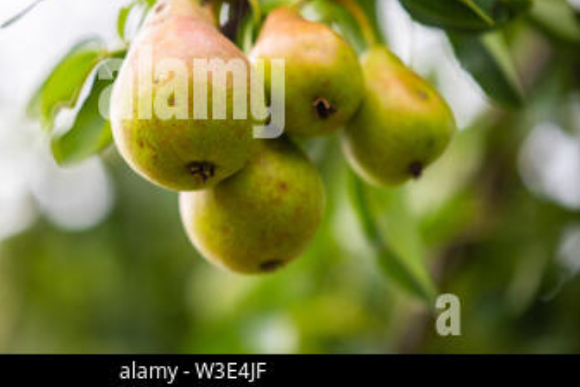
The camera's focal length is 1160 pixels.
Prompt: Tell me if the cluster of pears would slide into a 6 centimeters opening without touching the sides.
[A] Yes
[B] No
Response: [B] No

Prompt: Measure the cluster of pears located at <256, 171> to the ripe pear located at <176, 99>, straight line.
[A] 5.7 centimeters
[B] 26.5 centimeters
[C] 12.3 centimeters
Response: [A] 5.7 centimeters

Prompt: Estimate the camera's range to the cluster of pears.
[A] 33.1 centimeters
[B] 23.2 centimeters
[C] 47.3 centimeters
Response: [C] 47.3 centimeters

